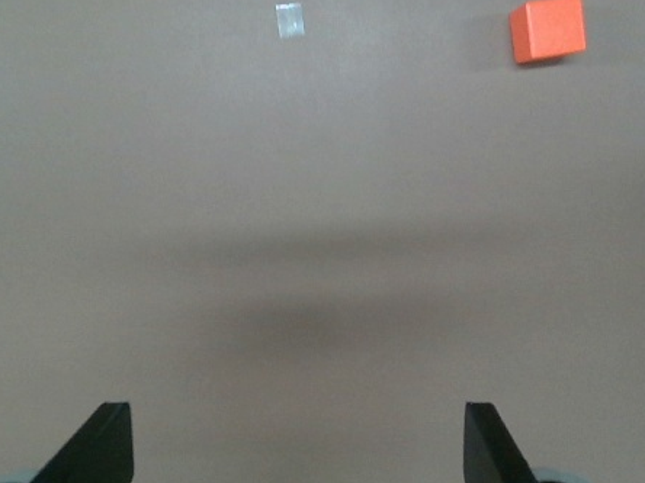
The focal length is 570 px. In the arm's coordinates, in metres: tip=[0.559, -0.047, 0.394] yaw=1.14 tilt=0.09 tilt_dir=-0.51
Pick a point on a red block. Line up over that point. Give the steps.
Red block: at (549, 28)
Spot straight below the gripper: (328, 195)
Error right in the picture ≈ 0.200 m
Error up in the picture ≈ 0.154 m
Picture right, in the arm's axes = (cos(yaw), sin(yaw)) = (cos(1.14), sin(1.14)) = (0.418, 0.909)
Picture up, in the arm's axes = (-sin(yaw), cos(yaw)) = (-0.909, 0.418)
Move = error right × picture right + error up × picture up = 0.200 × (0.418, 0.909) + 0.154 × (-0.909, 0.418) = (-0.056, 0.246) m
Target = tip + move = (0.559, -0.047) + (-0.056, 0.246) = (0.503, 0.199) m
Distance to move = √((-0.056)² + 0.246²) = 0.252 m
Already lined up (within 0.02 m)? 0.252 ≥ 0.02, so no
